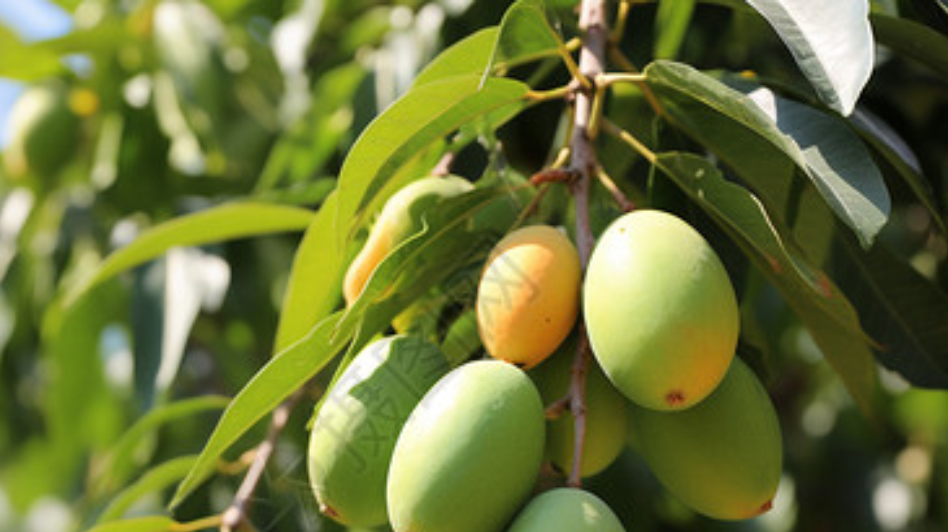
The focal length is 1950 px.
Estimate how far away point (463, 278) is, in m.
1.053
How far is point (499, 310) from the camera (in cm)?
93.5
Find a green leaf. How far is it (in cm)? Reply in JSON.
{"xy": [780, 268], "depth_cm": 97.3}
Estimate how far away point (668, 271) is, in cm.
89.3
